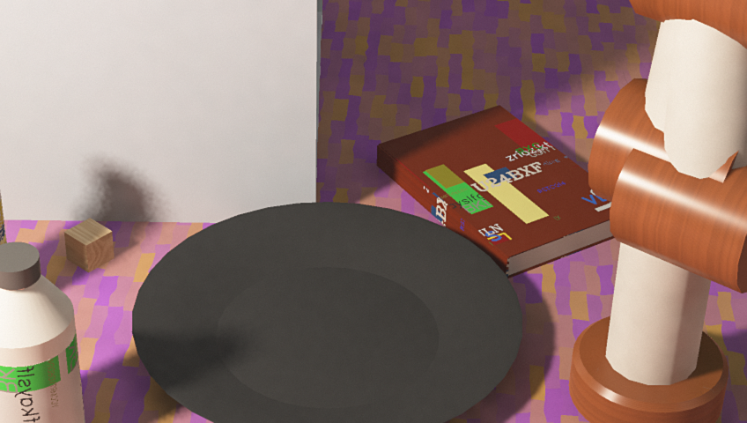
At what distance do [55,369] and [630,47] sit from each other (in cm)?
68.9

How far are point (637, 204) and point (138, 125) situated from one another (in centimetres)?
40.4

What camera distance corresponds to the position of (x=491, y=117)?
4.424ft

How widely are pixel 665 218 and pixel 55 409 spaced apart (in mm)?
382

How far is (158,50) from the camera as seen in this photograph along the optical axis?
1.169 meters

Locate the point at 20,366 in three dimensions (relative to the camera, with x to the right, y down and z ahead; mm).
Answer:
(-207, 91, 984)

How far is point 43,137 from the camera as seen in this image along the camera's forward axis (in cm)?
120.9

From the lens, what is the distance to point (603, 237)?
1.246m

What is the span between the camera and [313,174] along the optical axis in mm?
1230

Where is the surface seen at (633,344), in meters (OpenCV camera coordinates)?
(0.163, 0.083, 1.047)

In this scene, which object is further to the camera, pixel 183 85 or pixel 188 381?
pixel 183 85

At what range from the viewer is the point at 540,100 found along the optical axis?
141.2 cm

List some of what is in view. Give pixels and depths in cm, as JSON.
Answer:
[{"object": "cube", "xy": [89, 245], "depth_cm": 118.8}]

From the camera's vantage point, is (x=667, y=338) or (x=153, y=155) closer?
(x=667, y=338)

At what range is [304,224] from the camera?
122.6cm

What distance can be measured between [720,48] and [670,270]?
5.85 inches

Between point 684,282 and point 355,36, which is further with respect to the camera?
point 355,36

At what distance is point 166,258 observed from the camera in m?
1.178
